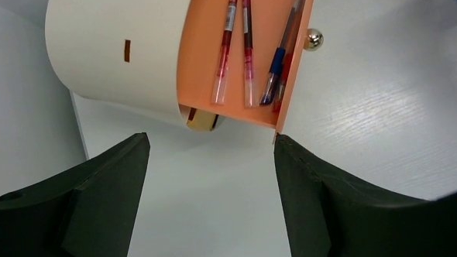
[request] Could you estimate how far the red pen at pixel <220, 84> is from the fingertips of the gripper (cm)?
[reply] about 18.9 cm
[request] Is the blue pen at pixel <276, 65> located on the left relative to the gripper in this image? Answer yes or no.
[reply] no
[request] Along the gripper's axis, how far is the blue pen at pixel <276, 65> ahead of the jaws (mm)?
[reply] about 158 mm
